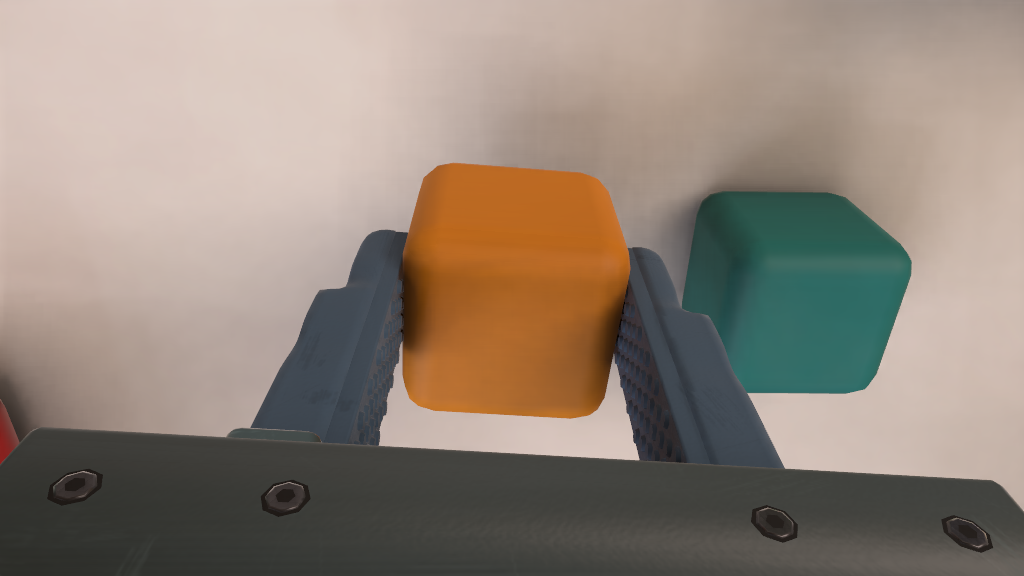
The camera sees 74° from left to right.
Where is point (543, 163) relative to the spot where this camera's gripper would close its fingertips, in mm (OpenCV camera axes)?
(10, -35, 43)

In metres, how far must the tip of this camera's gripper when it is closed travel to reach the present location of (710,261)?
0.064

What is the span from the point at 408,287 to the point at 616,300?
0.043 meters

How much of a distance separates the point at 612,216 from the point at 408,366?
0.185 feet

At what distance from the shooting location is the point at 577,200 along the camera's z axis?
0.153 metres

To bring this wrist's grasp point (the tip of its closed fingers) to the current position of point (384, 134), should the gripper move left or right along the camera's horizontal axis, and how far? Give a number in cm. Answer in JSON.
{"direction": "left", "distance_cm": 3.8}

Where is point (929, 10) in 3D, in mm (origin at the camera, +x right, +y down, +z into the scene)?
(114, -76, 187)

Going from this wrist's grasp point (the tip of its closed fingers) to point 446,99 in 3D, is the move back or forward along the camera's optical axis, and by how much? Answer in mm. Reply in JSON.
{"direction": "forward", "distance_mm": 33}

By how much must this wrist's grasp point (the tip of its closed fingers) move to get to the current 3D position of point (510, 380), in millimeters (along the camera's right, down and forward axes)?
(0, 23, -14)

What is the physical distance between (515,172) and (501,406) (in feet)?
0.183

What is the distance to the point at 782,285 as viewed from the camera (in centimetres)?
17.3

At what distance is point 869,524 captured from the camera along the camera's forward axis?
0.237ft

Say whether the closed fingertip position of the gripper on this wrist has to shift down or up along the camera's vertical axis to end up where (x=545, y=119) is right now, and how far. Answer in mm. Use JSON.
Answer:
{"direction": "up", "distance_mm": 46}

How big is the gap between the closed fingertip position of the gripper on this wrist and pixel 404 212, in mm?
63

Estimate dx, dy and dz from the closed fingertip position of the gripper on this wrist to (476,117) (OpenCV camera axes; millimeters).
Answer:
(-10, -47, 35)

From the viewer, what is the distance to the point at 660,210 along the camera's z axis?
8.45 inches

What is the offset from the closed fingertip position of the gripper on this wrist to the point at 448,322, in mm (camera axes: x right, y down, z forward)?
(-13, 10, -22)

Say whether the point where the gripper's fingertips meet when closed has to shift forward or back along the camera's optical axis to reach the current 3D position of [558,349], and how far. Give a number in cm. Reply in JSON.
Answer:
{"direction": "back", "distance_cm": 1.9}

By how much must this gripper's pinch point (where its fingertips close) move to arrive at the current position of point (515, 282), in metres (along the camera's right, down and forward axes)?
(0.001, 0.002, -0.027)

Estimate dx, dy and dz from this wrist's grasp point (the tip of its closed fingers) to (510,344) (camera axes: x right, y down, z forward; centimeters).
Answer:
(0.0, 1.5, -1.9)
